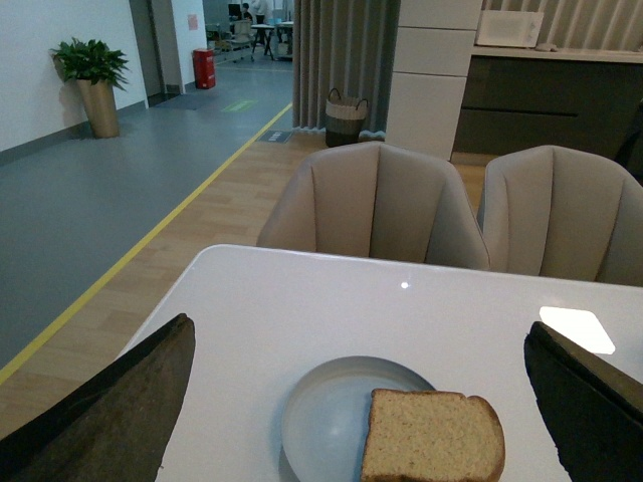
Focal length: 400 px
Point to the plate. (327, 417)
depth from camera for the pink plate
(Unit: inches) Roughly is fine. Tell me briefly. I don't see a pink plate.
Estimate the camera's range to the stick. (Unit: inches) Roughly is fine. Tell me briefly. The camera can't see the stick from here.
